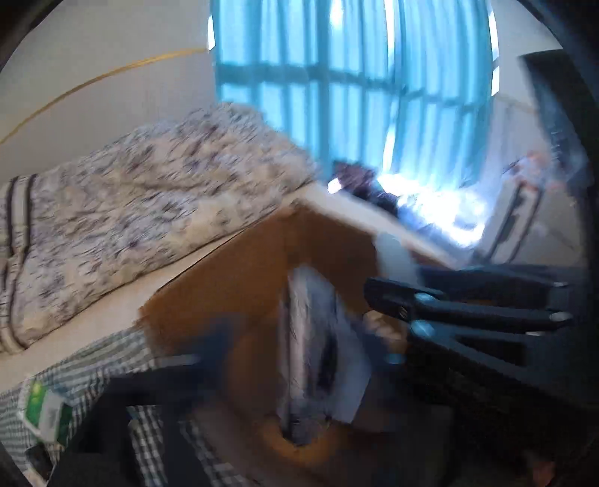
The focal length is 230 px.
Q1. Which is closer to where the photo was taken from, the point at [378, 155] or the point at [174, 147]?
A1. The point at [174, 147] is closer.

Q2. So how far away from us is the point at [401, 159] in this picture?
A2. Around 1.87 m.

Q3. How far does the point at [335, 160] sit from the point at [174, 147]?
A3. Just about 1.51 m.

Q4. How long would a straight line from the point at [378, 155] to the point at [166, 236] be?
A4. Somewhere around 2.08 m.

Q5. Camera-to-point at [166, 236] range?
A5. Somewhere near 0.41 m.

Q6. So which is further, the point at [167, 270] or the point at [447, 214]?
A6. I think the point at [447, 214].

